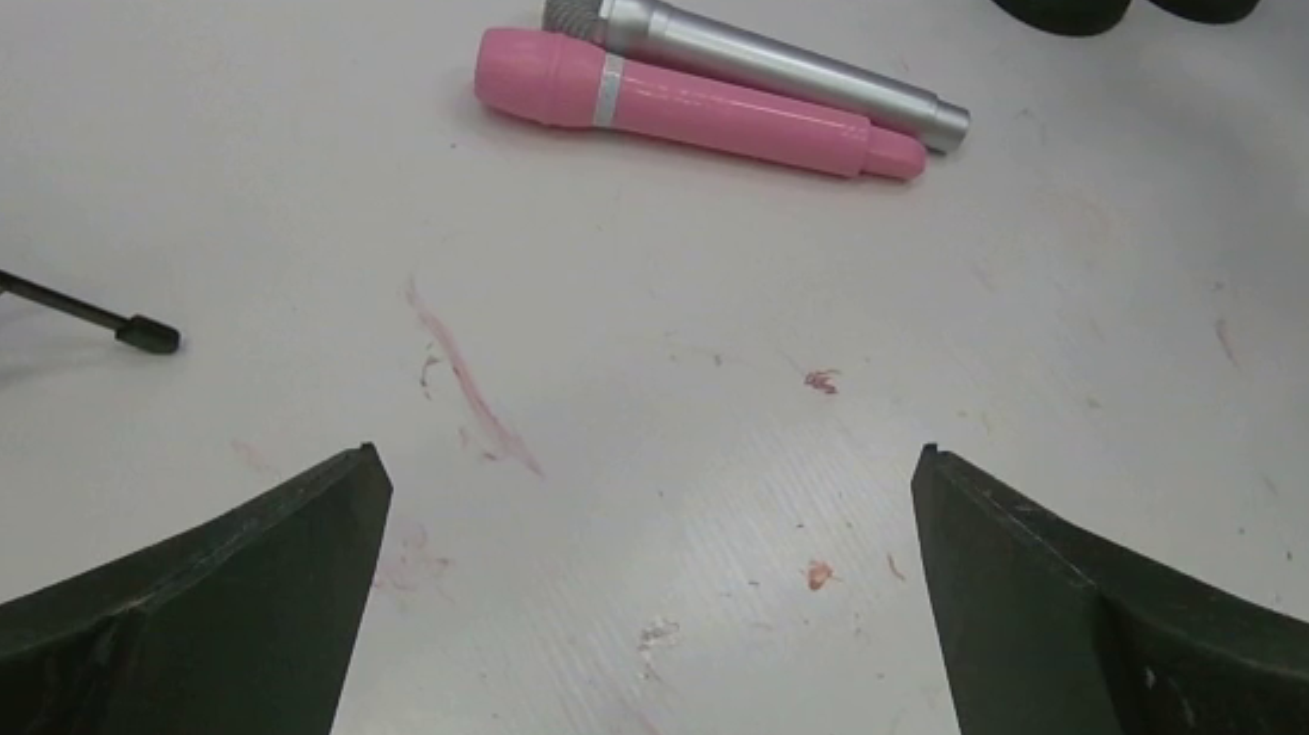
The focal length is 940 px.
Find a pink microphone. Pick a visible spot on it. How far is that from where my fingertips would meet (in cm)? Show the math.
Where the fingertips would meet: pixel (648, 475), depth ≈ 14.9 cm
Pink microphone: pixel (547, 77), depth ≈ 45.2 cm
Forward = object depth − fingertip depth = 45.2 − 14.9 = 30.3 cm
Right of the fingertips ≈ -6.2 cm
Down from the fingertips ≈ -15.4 cm
Distance = √(forward² + right² + down²) = √(30.3² + (-6.2)² + (-15.4)²) = 34.5 cm
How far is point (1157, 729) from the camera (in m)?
0.074
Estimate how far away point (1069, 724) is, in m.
0.091
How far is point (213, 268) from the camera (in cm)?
41.2
